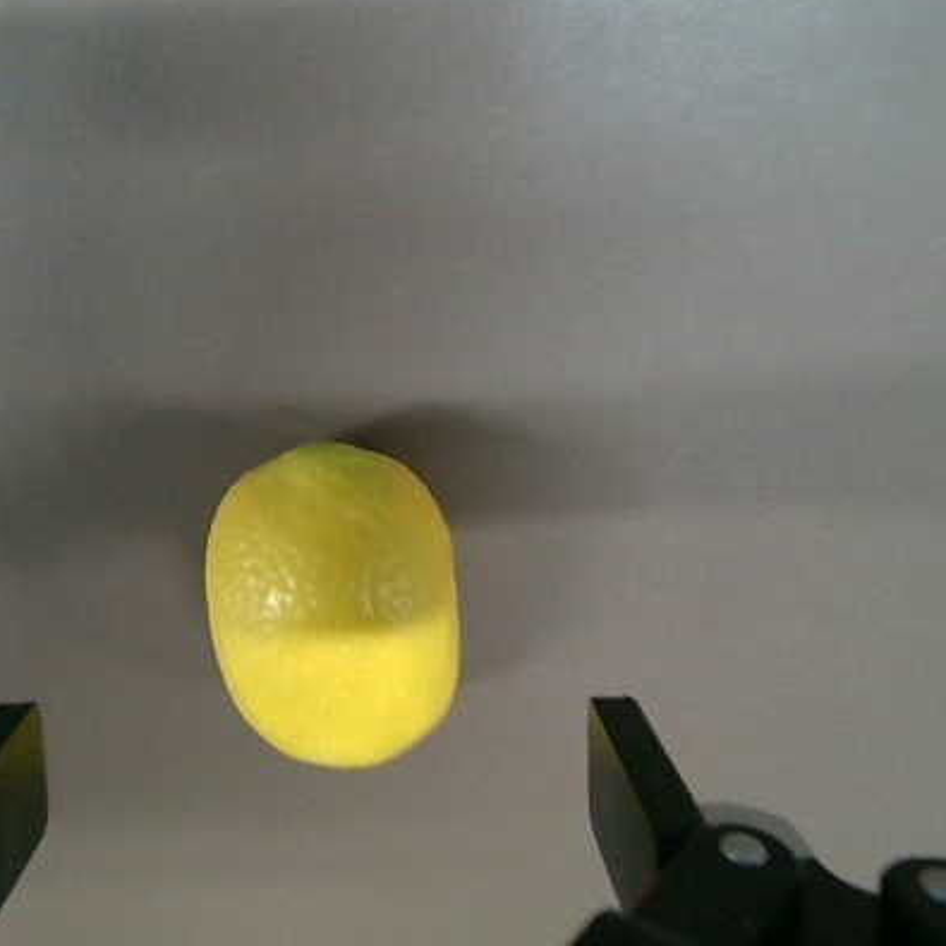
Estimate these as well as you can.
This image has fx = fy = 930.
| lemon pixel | column 331, row 602 |
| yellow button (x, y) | no yellow button visible |
